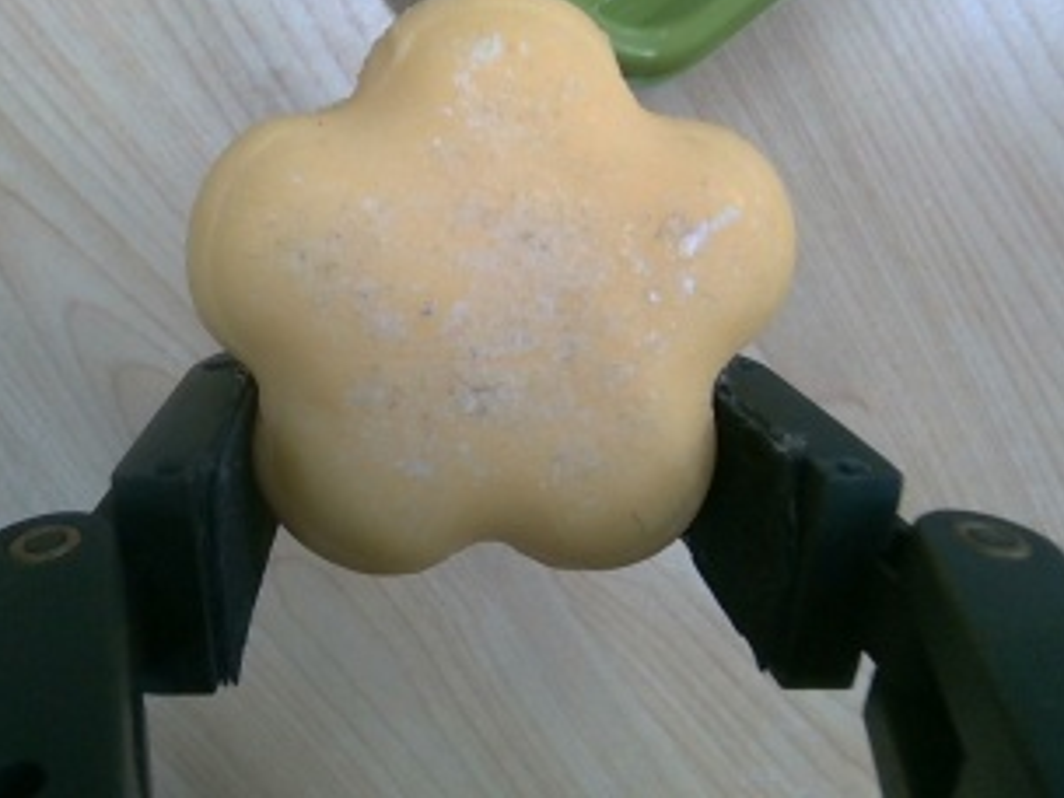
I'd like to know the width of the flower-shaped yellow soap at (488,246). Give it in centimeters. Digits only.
5.4
